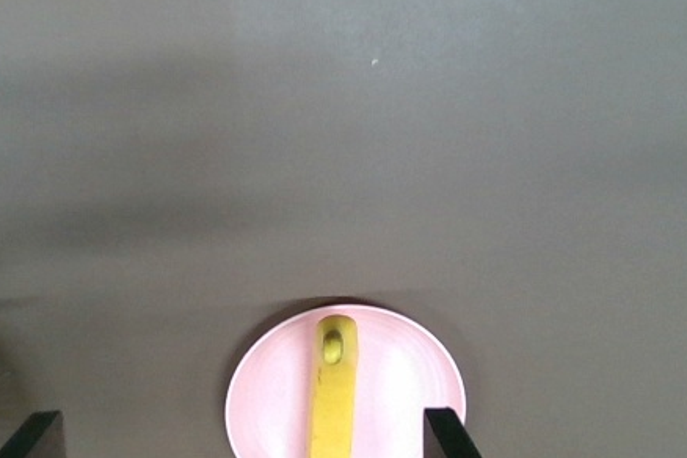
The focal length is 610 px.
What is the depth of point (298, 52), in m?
0.449
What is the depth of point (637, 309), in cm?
50.1
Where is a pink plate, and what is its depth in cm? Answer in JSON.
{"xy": [408, 375], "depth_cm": 50.5}
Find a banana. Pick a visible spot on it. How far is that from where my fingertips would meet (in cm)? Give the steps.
Where the fingertips would meet: pixel (244, 419), depth ≈ 16.4 cm
Banana: pixel (334, 359), depth ≈ 45.1 cm
Forward = object depth − fingertip depth = 45.1 − 16.4 = 28.7 cm
Right of the fingertips ≈ 4.8 cm
Down from the fingertips ≈ 6.0 cm
Straight-line distance = √(forward² + right² + down²) = √(28.7² + 4.8² + 6.0²) = 29.7 cm
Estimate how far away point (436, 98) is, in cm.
45.8
